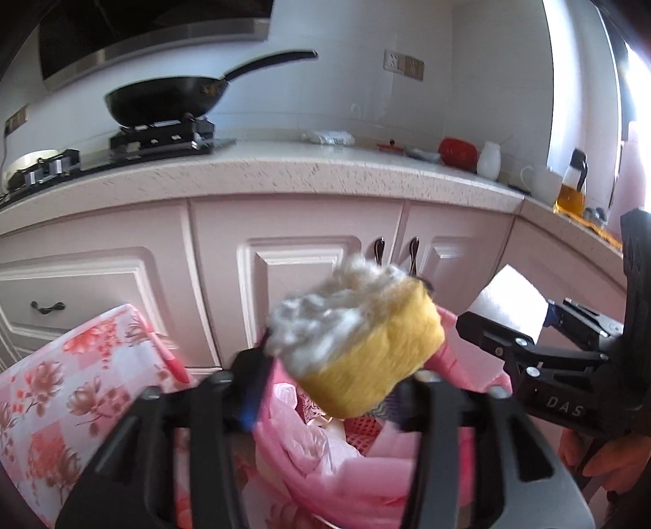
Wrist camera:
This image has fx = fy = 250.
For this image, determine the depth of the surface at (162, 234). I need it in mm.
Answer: ~274 mm
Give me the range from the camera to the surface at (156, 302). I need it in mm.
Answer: ~323 mm
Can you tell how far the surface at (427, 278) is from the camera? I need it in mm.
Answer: ~438 mm
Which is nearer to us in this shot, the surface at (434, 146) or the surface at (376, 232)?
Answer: the surface at (376, 232)
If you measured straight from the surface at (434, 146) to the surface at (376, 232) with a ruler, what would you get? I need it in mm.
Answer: ~793 mm
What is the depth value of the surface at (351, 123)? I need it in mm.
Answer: ~776 mm
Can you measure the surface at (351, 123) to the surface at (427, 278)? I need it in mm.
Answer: ~635 mm
